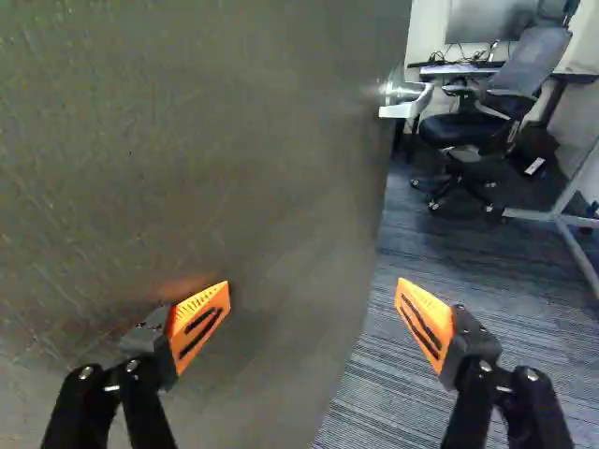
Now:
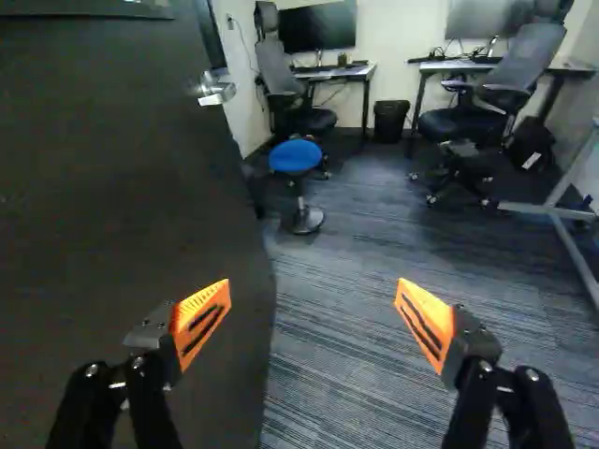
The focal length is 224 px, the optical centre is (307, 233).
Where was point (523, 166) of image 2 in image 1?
[526, 171]
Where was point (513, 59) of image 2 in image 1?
[515, 63]
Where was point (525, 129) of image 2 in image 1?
[527, 135]
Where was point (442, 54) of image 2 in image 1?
[442, 59]
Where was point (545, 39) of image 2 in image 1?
[548, 43]
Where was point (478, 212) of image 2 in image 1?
[482, 219]
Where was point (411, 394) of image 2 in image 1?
[417, 416]
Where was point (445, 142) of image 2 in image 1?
[446, 148]
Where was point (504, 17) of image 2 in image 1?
[505, 21]
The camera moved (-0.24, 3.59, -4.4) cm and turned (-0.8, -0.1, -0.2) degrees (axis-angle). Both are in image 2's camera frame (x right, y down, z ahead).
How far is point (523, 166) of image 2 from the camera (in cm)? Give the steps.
Match in image 1: (526, 171)
Lens distortion: small
Without the rotation = (526, 171) rotated by (0.8, 0.1, 0.2) degrees = (528, 168)
Parallax in x = 528 − 523 = 5 px, too small to triangulate
Depth by eye ≈ 185.8 cm
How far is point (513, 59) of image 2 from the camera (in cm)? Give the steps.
Match in image 1: (515, 63)
Lens distortion: too large to triangulate
Depth by eye ≈ 129.8 cm
